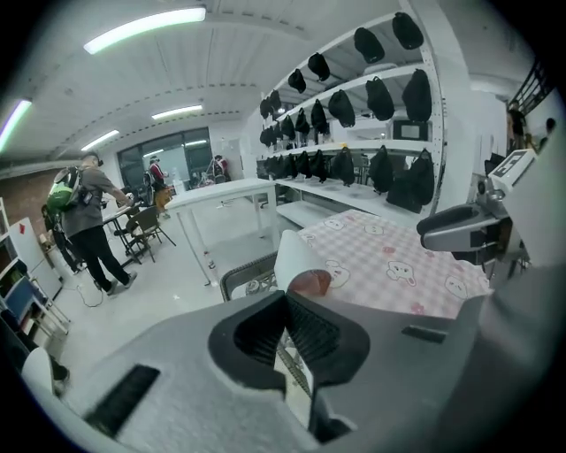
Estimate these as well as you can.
Work out how far the spot at <177, 241> is from the camera's viewpoint. Answer in m. A rough figure will do. Answer in a sentence. -> The camera is 1.7 m from the spot at <177, 241>.
Say the depth of the spot at <169, 149>. Answer in m. A rough figure will do. Answer in a sentence. -> The spot at <169, 149> sits about 3.1 m away.
The spot at <233, 292> — depth (m)? A rough figure will do. Tell me briefly. -> Close to 0.3 m.
Order the spot at <378, 227> and the spot at <243, 151> by distance to the camera: which is closest? Answer in a sentence. -> The spot at <378, 227> is nearer the lens.
If I drew a straight line from the spot at <378, 227> to the spot at <275, 143>, how long would it be (m)? A rough figure will do. Tell me briefly. -> Best guess: 1.7 m.
Depth to the spot at <319, 113>, please. Answer in m. A rough figure will do. Tell me briefly. -> 0.8 m or so.
